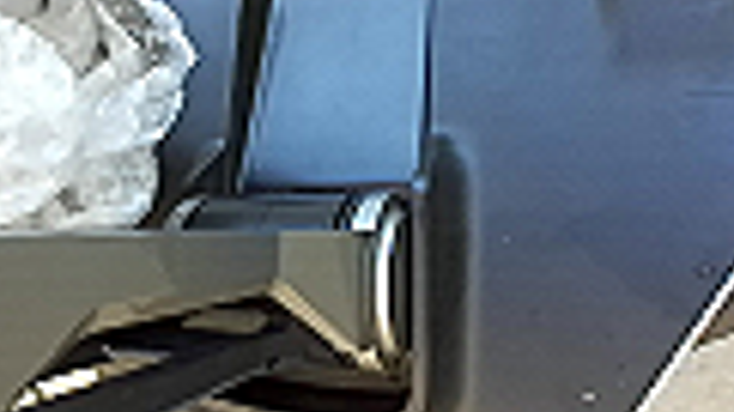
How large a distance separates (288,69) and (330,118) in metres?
0.07

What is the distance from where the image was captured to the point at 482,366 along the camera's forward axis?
37.7 centimetres

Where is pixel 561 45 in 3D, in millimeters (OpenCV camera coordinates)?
(140, -116, 398)

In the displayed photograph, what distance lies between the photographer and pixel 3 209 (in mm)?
303

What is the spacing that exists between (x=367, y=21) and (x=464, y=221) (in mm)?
230

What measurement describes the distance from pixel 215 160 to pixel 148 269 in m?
0.32

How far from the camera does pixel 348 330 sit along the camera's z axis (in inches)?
12.72

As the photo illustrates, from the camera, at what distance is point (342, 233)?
1.076 ft

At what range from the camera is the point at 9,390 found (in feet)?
0.50

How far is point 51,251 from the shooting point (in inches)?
6.38

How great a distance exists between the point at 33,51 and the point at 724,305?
464 mm

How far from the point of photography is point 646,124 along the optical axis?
1.221 ft

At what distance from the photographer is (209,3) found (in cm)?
53.4

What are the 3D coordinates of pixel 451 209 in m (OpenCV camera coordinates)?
(0.060, 0.002, 0.389)

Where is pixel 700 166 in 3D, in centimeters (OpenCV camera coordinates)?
(21.7, -2.6, 36.3)

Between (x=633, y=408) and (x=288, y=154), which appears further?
(x=288, y=154)

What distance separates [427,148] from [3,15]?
0.935 ft

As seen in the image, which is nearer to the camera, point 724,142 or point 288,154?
point 724,142

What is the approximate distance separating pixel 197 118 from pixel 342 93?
5.55 inches

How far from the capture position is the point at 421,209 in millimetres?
378
